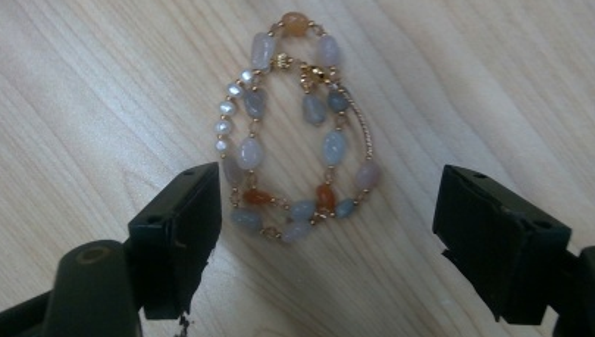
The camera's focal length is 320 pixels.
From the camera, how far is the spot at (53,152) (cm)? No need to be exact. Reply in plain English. Approximately 11 cm.
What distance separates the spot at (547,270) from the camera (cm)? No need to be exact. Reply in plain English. The camera is 7 cm from the spot at (547,270).
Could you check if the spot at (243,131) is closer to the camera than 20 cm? Yes
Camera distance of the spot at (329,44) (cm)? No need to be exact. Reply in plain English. Roughly 12 cm.
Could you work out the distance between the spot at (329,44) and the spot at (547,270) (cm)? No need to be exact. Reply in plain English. approx 9 cm
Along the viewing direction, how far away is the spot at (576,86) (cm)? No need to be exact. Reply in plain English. Around 13 cm.
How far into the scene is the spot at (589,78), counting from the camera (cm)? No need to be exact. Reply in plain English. Around 13 cm.
